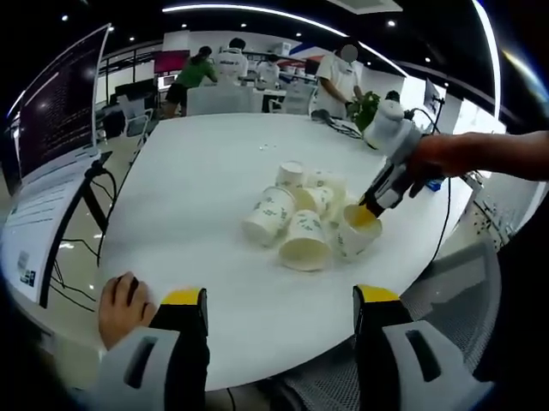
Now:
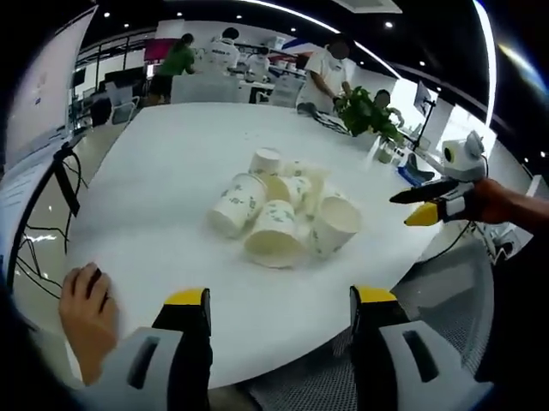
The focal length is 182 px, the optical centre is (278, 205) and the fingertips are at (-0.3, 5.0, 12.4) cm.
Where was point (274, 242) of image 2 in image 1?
[305, 248]
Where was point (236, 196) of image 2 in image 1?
[269, 208]
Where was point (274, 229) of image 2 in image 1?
[305, 237]
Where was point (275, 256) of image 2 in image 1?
[306, 261]
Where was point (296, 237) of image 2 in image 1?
[324, 243]
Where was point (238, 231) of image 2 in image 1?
[271, 239]
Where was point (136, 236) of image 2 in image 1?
[171, 247]
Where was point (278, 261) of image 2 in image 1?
[308, 265]
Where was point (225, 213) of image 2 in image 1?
[259, 224]
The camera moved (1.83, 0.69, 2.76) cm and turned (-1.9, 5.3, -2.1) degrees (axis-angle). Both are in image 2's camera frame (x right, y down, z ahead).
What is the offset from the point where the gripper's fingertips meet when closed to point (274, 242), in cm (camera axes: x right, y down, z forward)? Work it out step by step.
Match in image 1: (305, 248)
Lens distortion: too large to triangulate
Depth ≈ 23.1 cm
Right of the camera = (x − centre x) × depth ÷ focal length = (274 − 278) × 23.1 ÷ 182 = -0.5 cm
Down from the camera = (y − centre y) × depth ÷ focal length = (242 − 205) × 23.1 ÷ 182 = 4.7 cm
From the fingertips = (right, down, depth) − fingertips = (-0.5, 4.7, 23.1) − (-0.3, 5.0, 12.4) = (-0.2, -0.3, 10.7) cm
Would closing now pinch that exact spot? no
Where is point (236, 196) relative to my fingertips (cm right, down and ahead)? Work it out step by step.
Match in image 1: (269, 208)
Lens distortion: small
Without the rotation = (269, 208) rotated by (1.9, -5.3, 2.1) degrees = (252, 201)
Parallax in x = 252 − 236 = 16 px
Pixels from centre = 252 − 278 = -26 px
Depth = (focal length × move right − pixels from centre × move ahead) ÷ parallax = (182 × 1.83 − (-26) × 2.76) ÷ 16 = (333.06 − (-71.76)) ÷ 16 = 404.82 ÷ 16 = 25.3 cm
Right of the camera ≈ -6.0 cm
Down from the camera ≈ -1.3 cm
From the fingertips = (right, down, depth) − fingertips = (-6.0, -1.3, 25.3) − (-0.3, 5.0, 12.4) = (-5.7, -6.3, 12.9) cm
Would closing now pinch that exact spot? no
